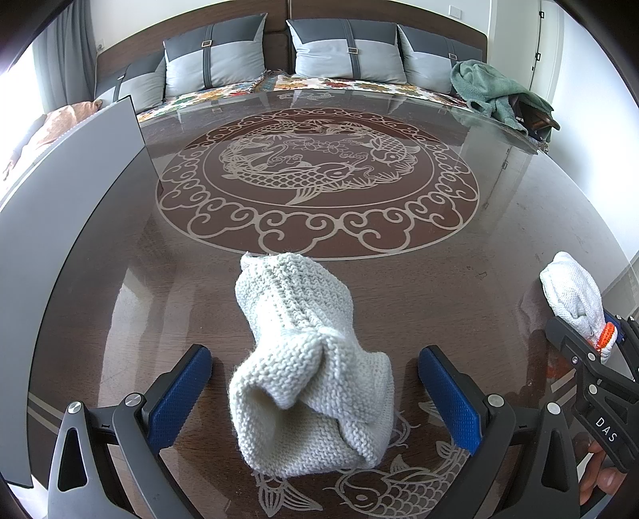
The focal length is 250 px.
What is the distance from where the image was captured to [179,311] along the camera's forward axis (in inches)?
5.12

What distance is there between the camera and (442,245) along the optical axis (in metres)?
0.16

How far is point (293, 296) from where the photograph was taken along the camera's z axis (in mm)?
84

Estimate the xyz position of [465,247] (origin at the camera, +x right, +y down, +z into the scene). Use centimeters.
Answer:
(11.5, -2.3, 15.9)

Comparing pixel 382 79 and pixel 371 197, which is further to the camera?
pixel 382 79

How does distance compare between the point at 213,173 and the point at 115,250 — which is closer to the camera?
the point at 115,250

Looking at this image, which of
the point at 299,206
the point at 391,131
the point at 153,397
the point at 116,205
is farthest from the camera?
the point at 391,131

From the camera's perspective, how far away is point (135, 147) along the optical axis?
0.27 metres

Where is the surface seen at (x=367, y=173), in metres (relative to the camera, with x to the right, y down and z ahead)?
(0.051, -0.097, 0.211)

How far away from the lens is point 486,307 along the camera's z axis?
0.424ft

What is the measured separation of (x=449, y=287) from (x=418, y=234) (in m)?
0.05

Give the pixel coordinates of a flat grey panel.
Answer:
(60, 223)

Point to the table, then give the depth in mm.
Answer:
(459, 279), 142 mm

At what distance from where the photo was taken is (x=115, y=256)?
0.16 metres

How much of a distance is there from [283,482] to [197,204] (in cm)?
20.6

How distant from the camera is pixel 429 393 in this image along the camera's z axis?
93 mm

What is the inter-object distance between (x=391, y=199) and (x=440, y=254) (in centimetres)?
6.4

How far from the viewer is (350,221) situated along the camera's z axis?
0.563ft

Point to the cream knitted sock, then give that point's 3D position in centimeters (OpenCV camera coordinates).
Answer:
(308, 367), at (-0.1, 2.1, 5.4)

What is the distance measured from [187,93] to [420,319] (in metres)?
1.43
